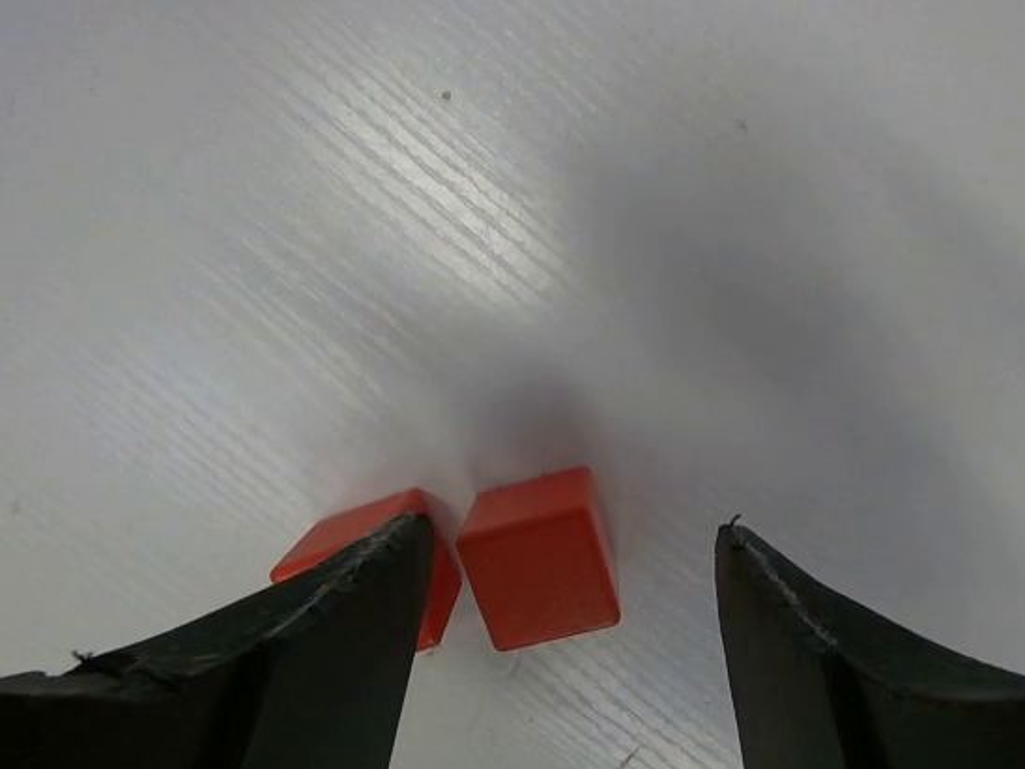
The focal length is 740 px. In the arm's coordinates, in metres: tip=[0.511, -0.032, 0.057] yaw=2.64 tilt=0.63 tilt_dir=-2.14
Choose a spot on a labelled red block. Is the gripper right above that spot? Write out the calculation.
Labelled red block: at (534, 551)
Where the gripper would land: (568, 525)
Error right in the image ≈ -0.007 m
Error up in the image ≈ -0.006 m
Image right, in the arm's axes = (cos(yaw), sin(yaw)) = (cos(2.64), sin(2.64)) = (-0.877, 0.481)
Image up, in the arm's axes = (-sin(yaw), cos(yaw)) = (-0.481, -0.877)
Move = error right * image right + error up * image up = -0.007 * (-0.877, 0.481) + (-0.006) * (-0.481, -0.877) = (0.009, 0.002) m
Target = tip + move = (0.511, -0.032) + (0.009, 0.002) = (0.520, -0.030) m
Distance to move = sqrt(0.009^2 + 0.002^2) = 0.009 m
Lined up (within 0.02 m)? 0.009 < 0.02, so yes
